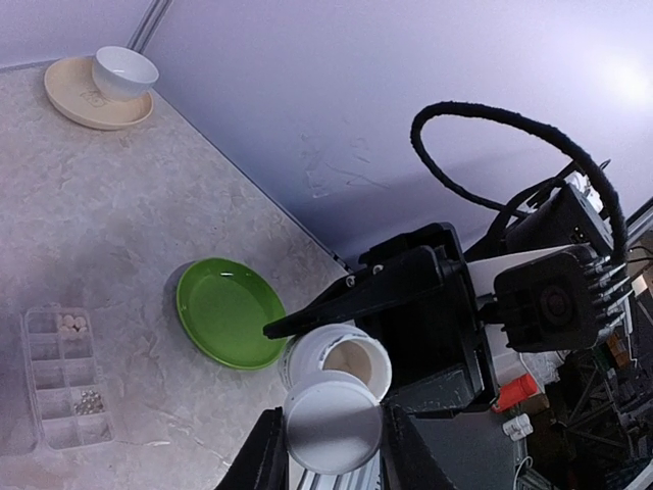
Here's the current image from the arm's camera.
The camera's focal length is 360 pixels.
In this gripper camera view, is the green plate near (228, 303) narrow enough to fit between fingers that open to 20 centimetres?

Yes

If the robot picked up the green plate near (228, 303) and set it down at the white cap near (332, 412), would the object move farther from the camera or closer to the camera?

Closer

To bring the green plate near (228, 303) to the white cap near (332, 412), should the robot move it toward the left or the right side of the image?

Right

